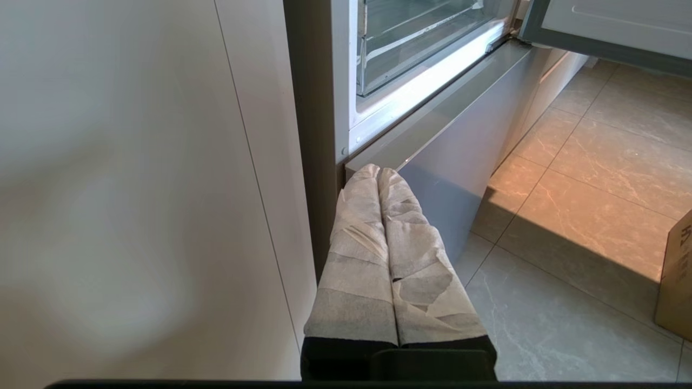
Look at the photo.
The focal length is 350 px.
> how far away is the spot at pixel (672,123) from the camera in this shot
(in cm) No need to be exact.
I'd estimate 182 centimetres.
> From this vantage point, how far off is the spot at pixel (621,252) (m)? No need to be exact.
1.30 metres, roughly.
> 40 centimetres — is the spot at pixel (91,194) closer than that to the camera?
yes
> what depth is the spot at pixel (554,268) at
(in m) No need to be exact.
I'd estimate 1.26 metres.
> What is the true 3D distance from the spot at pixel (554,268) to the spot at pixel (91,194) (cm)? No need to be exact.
The distance is about 142 centimetres.
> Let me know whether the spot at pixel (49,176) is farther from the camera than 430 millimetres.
no
